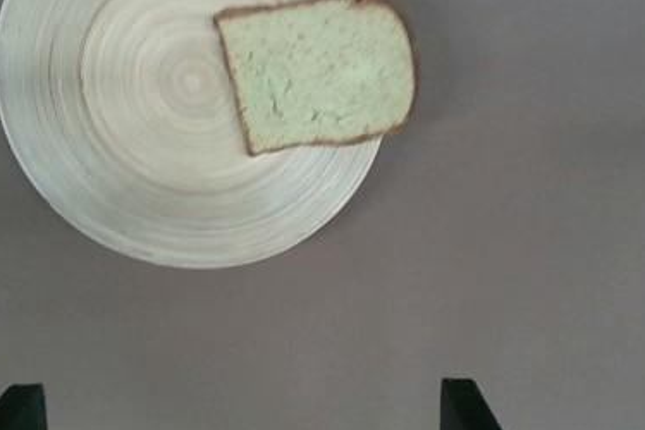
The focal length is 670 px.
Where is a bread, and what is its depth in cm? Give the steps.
Location: (319, 74)
Edges: (231, 85), (414, 59)
Apparent size = √((414 - 231)² + (85 - 59)²) = 185 px
Actual size ≈ 14.0 cm
Depth = focal length × actual size / apparent size = 670 × 14.0 / 185 = 50.7 cm
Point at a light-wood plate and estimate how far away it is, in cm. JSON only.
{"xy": [131, 83], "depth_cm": 53.6}
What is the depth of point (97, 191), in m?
0.55
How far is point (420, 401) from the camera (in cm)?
63.0
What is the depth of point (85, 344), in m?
0.62
